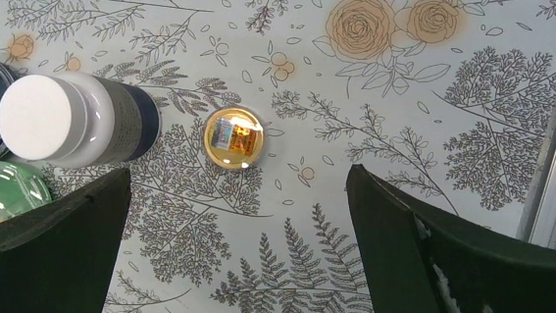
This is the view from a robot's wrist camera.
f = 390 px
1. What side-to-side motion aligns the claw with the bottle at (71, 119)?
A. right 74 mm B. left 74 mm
B
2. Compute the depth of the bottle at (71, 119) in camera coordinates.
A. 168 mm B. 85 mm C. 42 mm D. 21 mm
A
